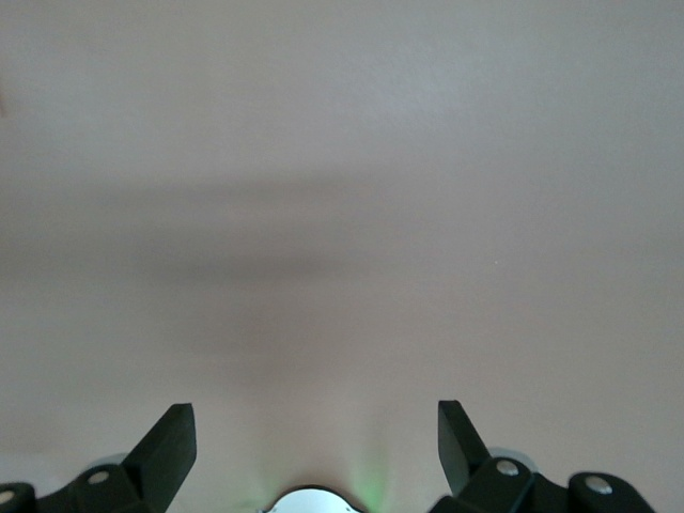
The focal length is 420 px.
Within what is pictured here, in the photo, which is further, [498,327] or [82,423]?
[82,423]

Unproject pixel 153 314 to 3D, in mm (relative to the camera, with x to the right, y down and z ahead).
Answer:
(-281, 83, 605)

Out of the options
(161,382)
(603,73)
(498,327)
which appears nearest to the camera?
(603,73)

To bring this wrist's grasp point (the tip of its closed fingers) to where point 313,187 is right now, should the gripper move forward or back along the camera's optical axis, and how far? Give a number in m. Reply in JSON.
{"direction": "forward", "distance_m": 0.380}

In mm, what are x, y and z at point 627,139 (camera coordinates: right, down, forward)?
(358, -150, 518)

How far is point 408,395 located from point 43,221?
0.58 metres

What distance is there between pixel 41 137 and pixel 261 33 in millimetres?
316

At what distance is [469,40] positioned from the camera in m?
0.49

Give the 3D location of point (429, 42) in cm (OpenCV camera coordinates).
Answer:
(10.0, -25.6, 48.8)

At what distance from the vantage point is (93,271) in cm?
58.6

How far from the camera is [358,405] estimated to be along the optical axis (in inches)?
25.51

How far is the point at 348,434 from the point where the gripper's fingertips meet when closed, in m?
0.55

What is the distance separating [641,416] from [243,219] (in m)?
0.68

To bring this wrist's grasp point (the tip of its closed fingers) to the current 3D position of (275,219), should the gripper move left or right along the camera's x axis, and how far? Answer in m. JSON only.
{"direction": "left", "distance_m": 0.083}

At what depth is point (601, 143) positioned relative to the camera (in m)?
0.52

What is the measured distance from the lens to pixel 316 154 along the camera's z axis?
1.741 feet

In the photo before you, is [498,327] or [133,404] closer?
[498,327]

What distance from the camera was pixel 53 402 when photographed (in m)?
0.66

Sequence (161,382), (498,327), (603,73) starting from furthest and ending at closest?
(161,382) → (498,327) → (603,73)

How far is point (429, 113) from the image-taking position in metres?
0.51

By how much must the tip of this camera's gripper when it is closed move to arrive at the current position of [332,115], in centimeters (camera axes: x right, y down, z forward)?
(-0.4, -23.7, 35.2)

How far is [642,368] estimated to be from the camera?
2.025 ft

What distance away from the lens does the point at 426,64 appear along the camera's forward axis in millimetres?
496

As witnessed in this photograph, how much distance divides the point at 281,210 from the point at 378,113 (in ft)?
0.58

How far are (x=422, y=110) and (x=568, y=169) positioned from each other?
0.20 m

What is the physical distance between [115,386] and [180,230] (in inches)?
11.30

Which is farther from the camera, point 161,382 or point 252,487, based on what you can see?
point 252,487
